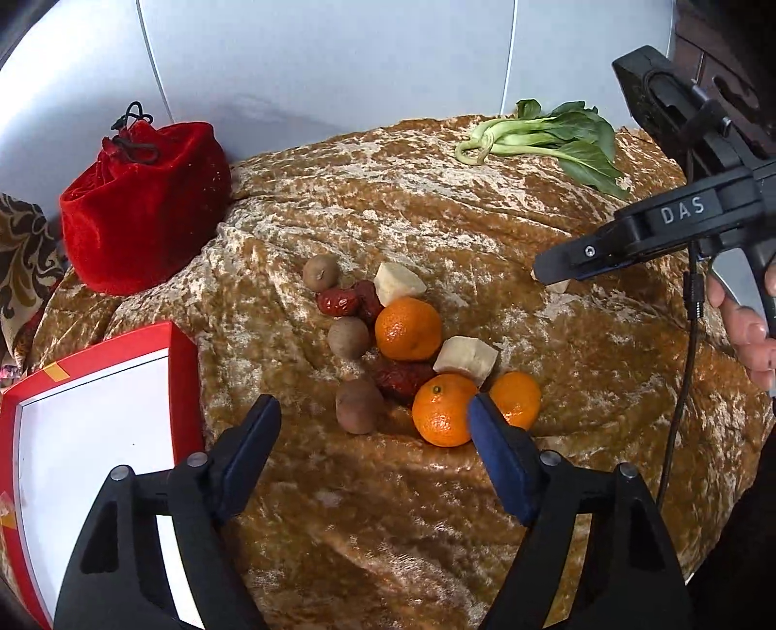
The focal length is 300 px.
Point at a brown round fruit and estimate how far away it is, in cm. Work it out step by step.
Location: (359, 399)
Endpoints: (335, 406), (384, 406)
Span in pixels = 384 - 335 = 49 px
Actual span: about 2.3 cm
Distance from the camera = focal length * actual span / span in pixels = 300 * 2.3 / 49 = 14.1 cm
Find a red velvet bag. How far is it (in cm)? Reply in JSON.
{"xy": [152, 200], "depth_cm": 14.7}
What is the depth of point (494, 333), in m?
0.165
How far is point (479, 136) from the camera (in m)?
0.257
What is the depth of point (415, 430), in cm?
13.6
